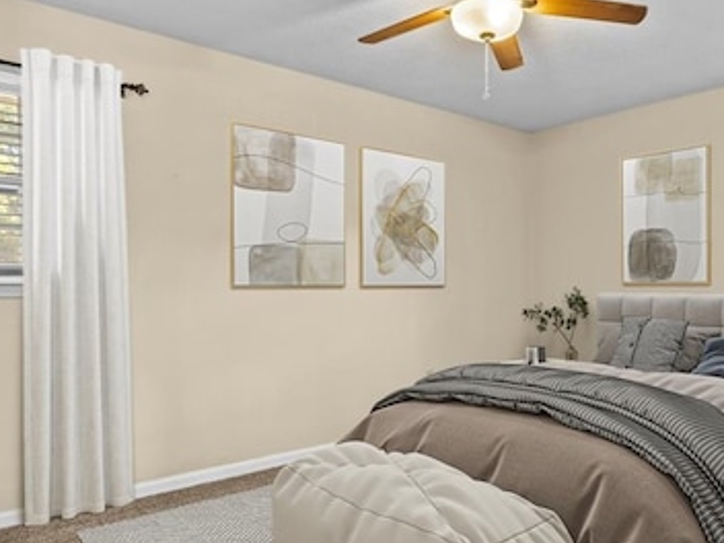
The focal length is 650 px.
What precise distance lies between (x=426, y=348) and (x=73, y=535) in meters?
2.57

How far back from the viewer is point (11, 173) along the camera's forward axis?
350 cm

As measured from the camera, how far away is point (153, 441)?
3814 mm

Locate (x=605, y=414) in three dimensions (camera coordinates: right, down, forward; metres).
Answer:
(0.90, 0.53, 2.26)

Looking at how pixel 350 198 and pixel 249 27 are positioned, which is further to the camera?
pixel 350 198

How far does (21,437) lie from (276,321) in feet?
4.76

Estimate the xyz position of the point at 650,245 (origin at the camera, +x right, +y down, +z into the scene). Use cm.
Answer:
(213, -19, 451)

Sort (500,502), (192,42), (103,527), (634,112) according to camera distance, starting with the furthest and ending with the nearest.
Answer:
(634,112) > (192,42) > (103,527) > (500,502)

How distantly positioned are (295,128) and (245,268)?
96 centimetres

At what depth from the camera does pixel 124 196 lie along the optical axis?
3675 mm

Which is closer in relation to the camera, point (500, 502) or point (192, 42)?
point (500, 502)

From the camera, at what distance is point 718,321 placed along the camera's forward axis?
12.9 feet

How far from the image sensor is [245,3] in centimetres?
333

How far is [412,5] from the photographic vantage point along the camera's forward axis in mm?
3202

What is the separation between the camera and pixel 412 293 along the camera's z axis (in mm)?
4855

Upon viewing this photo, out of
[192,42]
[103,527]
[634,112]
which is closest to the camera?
[103,527]

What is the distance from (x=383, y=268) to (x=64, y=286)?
2020 millimetres

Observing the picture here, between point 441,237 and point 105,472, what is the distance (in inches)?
107

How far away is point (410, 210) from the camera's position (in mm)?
4816

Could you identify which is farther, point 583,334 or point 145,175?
point 583,334

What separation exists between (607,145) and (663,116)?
504 mm

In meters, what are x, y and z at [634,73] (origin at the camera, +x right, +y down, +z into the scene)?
(1.73, -1.27, 3.93)

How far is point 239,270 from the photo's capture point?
411 cm
